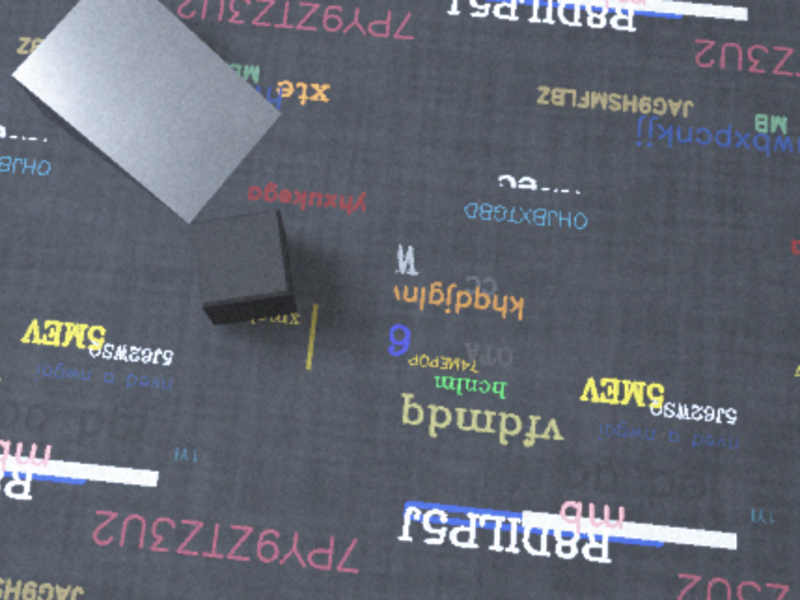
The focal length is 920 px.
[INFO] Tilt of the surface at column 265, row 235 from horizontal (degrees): 0
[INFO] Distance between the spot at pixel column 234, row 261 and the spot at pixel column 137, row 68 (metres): 0.096
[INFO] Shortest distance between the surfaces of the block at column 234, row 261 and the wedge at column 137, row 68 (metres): 0.013
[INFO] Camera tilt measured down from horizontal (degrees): 76
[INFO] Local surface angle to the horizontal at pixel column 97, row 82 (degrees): 23
